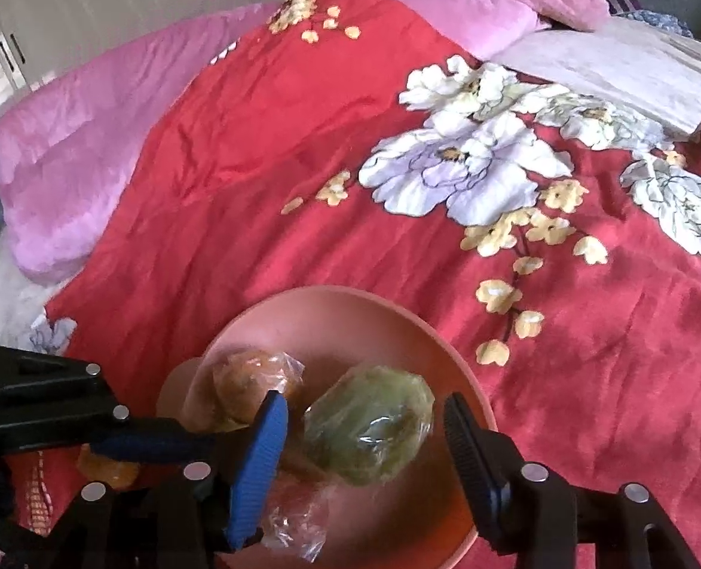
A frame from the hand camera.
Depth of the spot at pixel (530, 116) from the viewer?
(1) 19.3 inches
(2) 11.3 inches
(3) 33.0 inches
(2) 11.3 inches
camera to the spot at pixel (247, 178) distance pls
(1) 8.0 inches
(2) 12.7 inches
(2) 12.7 inches
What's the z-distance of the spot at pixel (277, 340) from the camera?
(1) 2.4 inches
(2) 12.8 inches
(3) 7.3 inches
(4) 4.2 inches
(3) 7.3 inches
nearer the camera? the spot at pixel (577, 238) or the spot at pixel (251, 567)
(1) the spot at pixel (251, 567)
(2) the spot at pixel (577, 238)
(1) the spot at pixel (251, 567)
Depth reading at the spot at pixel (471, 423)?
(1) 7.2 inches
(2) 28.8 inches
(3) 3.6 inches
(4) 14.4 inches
(3) 3.6 inches
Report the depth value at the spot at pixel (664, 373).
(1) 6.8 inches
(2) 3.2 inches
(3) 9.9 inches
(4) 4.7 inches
(4) 4.7 inches
